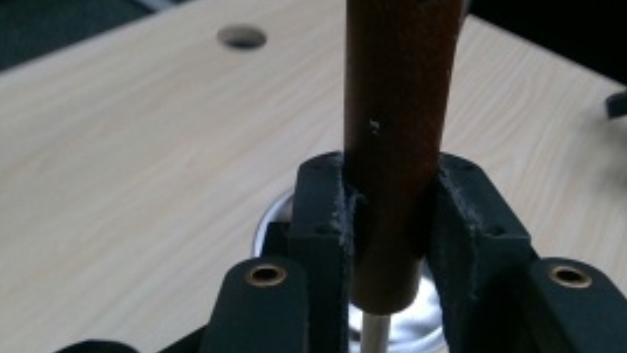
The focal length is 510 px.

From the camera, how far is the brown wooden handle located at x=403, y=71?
79 mm from the camera.
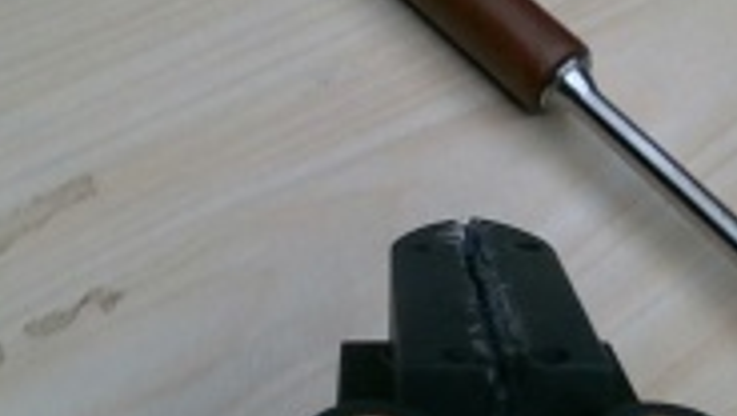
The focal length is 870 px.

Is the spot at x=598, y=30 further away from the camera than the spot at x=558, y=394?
Yes
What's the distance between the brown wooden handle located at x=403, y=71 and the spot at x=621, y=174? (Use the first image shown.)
It's about 445 mm.
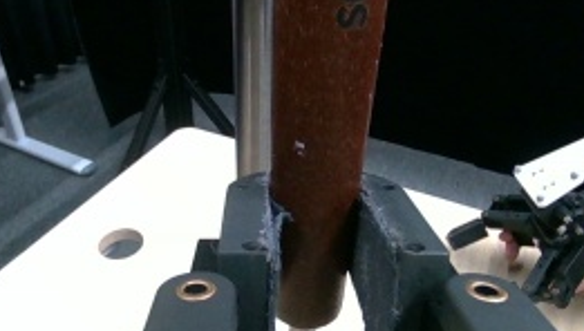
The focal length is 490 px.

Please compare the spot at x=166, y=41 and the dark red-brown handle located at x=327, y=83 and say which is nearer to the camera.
Going with the dark red-brown handle located at x=327, y=83.
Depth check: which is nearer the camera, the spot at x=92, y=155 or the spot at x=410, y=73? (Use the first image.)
The spot at x=410, y=73, I think.
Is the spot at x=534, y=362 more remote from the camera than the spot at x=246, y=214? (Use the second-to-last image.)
No
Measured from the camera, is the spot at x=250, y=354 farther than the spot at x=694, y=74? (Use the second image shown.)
No
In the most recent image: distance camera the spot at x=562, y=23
Roughly 1101 mm from the viewpoint.
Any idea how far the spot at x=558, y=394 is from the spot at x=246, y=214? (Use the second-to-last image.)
About 109 mm, straight-line.
